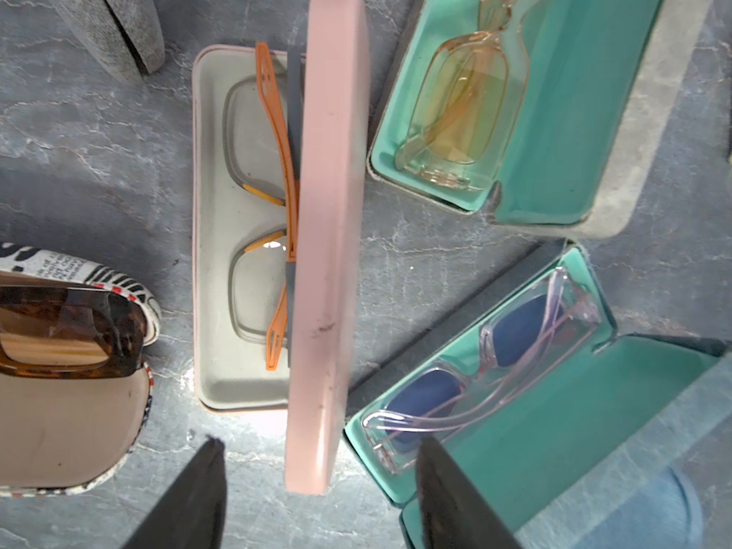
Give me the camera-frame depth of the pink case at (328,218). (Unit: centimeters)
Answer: It's about 11 cm away.
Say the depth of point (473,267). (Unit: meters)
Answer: About 0.22 m.
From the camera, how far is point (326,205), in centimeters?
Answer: It's roughly 11 cm from the lens.
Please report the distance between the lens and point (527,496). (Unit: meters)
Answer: The depth is 0.17 m.
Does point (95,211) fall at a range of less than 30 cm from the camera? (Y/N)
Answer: Y
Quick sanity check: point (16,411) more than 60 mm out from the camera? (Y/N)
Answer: Y
